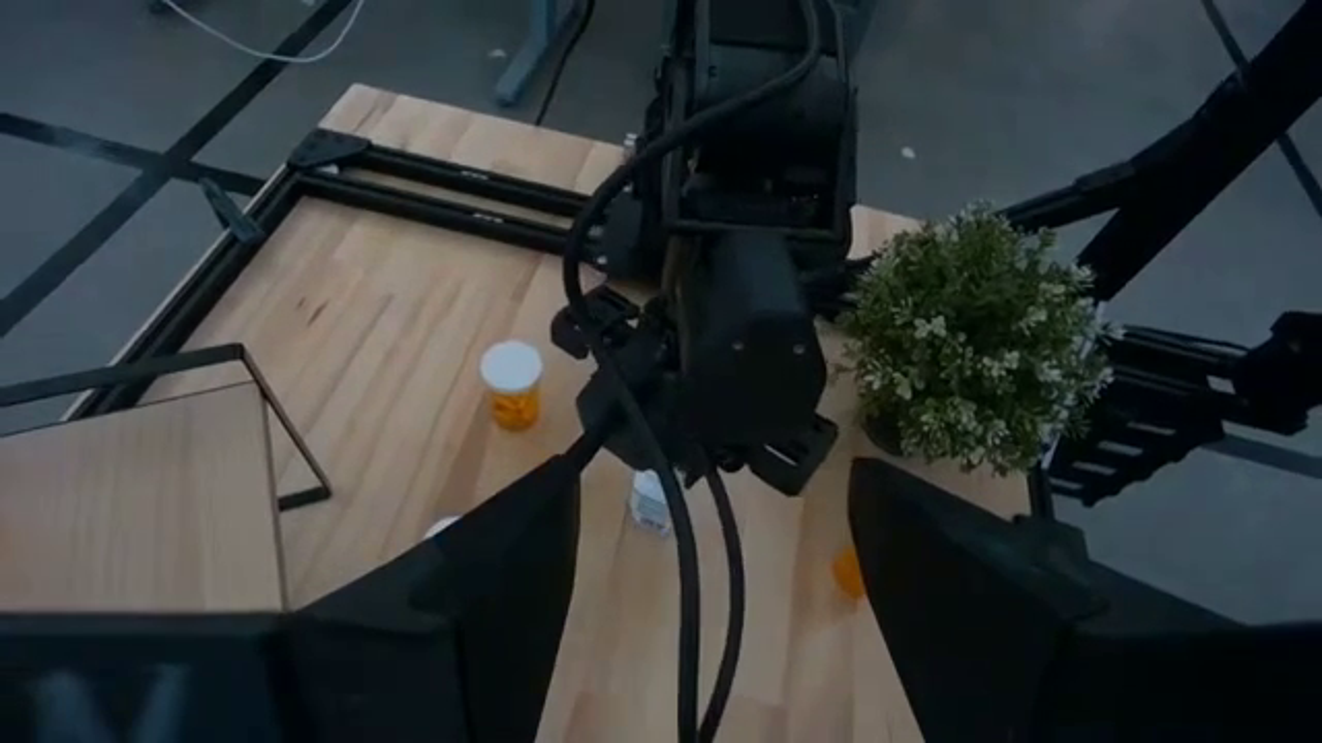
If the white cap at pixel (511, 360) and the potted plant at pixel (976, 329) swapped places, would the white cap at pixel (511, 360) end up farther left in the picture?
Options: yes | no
no
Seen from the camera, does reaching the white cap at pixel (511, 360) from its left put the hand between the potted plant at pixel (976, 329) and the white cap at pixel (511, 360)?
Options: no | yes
no
